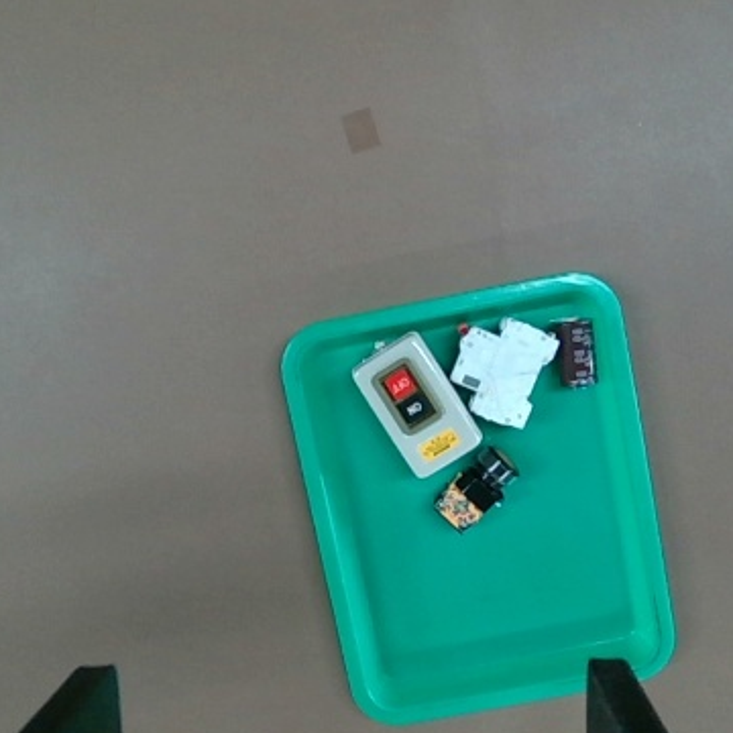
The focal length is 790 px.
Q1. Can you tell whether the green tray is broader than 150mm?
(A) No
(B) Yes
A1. (B)

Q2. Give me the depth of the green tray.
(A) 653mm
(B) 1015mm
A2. (A)

